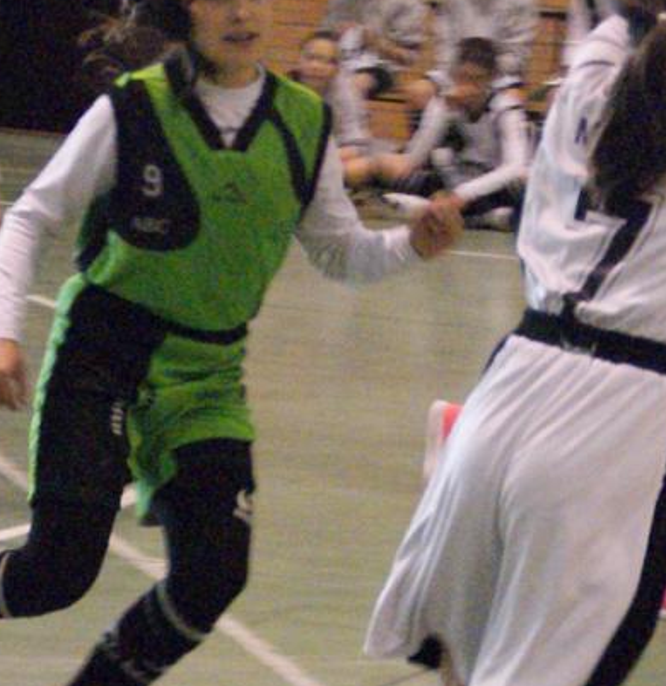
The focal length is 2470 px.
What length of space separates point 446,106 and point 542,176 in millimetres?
11481

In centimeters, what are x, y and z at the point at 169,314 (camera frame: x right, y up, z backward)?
(-30, 5, -451)

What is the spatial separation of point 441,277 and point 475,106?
2275 mm

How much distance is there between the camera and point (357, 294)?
12.1 metres

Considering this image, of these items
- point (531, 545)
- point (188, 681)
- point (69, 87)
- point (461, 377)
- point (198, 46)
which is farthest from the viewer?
point (69, 87)

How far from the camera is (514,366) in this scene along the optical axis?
3.43 m

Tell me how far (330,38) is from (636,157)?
43.0 ft

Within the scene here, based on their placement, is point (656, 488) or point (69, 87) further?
point (69, 87)

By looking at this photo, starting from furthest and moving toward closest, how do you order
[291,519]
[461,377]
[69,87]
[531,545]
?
[69,87], [461,377], [291,519], [531,545]

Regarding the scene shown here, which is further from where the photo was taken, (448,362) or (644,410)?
(448,362)

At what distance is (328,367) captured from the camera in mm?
9910

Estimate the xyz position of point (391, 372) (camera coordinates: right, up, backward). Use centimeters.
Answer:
(23, -12, -986)

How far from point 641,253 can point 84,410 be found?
1425mm

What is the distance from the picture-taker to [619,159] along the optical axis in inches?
131

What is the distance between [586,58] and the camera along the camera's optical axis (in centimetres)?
354

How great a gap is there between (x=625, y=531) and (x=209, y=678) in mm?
2441

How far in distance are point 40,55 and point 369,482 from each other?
42.1ft

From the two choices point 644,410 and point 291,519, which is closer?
point 644,410

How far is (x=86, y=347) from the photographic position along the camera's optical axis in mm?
4515

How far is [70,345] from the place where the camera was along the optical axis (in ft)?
14.9

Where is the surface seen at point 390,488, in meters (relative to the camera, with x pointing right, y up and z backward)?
(0.18, -0.46, -7.76)

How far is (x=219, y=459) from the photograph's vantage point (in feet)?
14.7

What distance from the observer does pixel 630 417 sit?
334 centimetres
